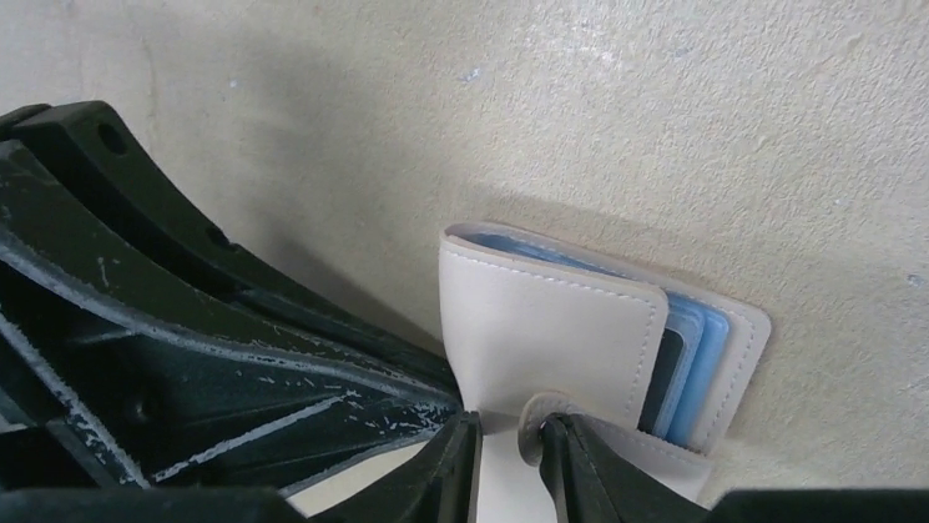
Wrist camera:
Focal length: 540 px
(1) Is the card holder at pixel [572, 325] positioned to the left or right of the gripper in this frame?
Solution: Right
